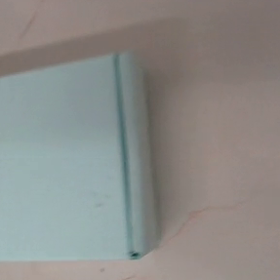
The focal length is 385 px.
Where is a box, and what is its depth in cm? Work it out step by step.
Pixel: (25, 166)
Edges: (15, 74), (32, 261)
Size in the image = sqrt((32 - 15)^2 + (261 - 74)^2) = 188 px
Physical size: about 10.2 cm
Distance from the camera = focal length * physical size / size in the image = 385 * 10.2 / 188 = 20.9 cm
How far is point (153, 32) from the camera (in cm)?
23.1
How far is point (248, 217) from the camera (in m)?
0.20
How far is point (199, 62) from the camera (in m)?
0.22
